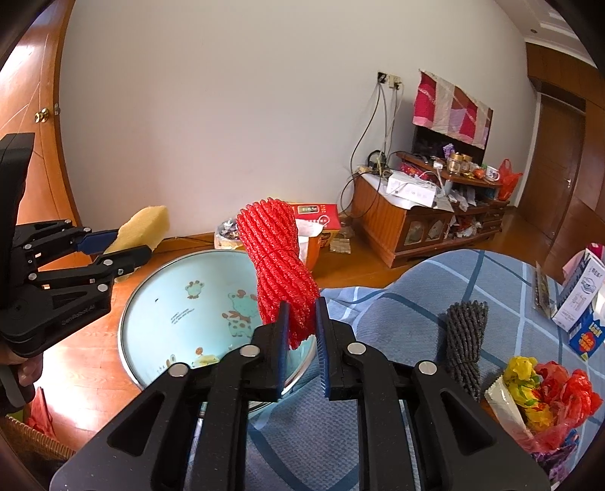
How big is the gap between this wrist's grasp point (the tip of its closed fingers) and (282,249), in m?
0.042

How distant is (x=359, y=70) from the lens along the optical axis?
1029 mm

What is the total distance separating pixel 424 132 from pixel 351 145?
1.629ft

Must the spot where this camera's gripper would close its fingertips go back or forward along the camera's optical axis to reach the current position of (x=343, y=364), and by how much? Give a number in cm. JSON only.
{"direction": "back", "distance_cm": 5.7}

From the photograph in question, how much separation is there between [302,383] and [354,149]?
4.530 feet

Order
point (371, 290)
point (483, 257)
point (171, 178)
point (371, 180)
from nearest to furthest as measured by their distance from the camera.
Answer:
point (483, 257), point (371, 290), point (171, 178), point (371, 180)

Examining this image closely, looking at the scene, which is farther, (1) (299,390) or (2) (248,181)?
(2) (248,181)

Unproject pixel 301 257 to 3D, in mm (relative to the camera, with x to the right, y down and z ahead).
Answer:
(11, 42, 1060)

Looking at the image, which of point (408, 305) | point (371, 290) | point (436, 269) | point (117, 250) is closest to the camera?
point (117, 250)

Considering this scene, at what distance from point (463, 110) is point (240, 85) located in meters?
1.460

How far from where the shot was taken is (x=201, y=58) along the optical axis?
77.5cm

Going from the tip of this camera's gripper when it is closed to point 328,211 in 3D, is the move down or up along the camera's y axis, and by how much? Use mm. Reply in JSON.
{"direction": "up", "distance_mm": 229}

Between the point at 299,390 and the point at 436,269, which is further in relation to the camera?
the point at 436,269

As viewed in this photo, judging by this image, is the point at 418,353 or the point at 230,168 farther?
the point at 230,168

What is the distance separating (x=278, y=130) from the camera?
3.702 feet

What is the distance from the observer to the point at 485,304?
0.593 ft

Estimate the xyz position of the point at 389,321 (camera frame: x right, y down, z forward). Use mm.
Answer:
(90, 74, 214)

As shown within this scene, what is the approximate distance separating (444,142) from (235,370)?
1.741 metres

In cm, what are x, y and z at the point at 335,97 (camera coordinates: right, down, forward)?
(20.4, -84.1, 110.0)

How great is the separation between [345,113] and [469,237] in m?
1.269

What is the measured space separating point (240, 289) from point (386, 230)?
106.8 cm

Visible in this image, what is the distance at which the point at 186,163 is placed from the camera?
1.065m

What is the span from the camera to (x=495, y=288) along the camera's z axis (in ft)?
0.840

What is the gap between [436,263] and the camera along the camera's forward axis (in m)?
0.298

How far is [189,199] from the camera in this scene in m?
1.177

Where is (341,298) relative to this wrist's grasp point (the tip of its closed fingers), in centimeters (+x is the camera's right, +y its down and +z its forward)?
(9.9, 8.6, 41.5)

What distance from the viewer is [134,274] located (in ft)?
3.464
